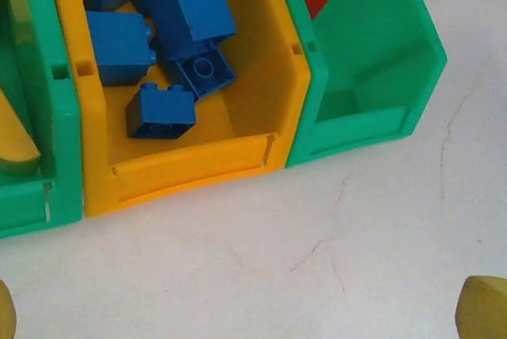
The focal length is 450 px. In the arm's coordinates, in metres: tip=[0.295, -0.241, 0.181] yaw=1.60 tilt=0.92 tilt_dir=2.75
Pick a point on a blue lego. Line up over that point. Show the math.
Blue lego: pixel (160, 113)
Spot straight below the gripper: (86, 303)
Gap right in the picture ≈ 0.023 m
Gap up in the picture ≈ 0.095 m
Picture right, in the arm's axes = (cos(yaw), sin(yaw)) = (cos(1.60), sin(1.60)) = (-0.029, 1.000)
Picture up, in the arm's axes = (-sin(yaw), cos(yaw)) = (-1.000, -0.029)
Move = gap right * picture right + gap up * picture up = 0.023 * (-0.029, 1.000) + 0.095 * (-1.000, -0.029) = (-0.096, 0.020) m
New position = tip + move = (0.295, -0.241) + (-0.096, 0.020) = (0.199, -0.221) m
Distance to move = sqrt((-0.096)^2 + 0.020^2) = 0.098 m
Already lined up (within 0.02 m)? 0.098 >= 0.02, so no
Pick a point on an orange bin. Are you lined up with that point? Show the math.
Orange bin: pixel (139, 169)
Spot straight below the gripper: (86, 303)
Gap right in the picture ≈ 0.011 m
Gap up in the picture ≈ 0.060 m
Picture right, in the arm's axes = (cos(yaw), sin(yaw)) = (cos(1.60), sin(1.60)) = (-0.029, 1.000)
Picture up, in the arm's axes = (-sin(yaw), cos(yaw)) = (-1.000, -0.029)
Move = gap right * picture right + gap up * picture up = 0.011 * (-0.029, 1.000) + 0.060 * (-1.000, -0.029) = (-0.060, 0.009) m
New position = tip + move = (0.295, -0.241) + (-0.060, 0.009) = (0.235, -0.232) m
Distance to move = sqrt((-0.060)^2 + 0.009^2) = 0.061 m
Lined up (within 0.02 m)? 0.061 >= 0.02, so no
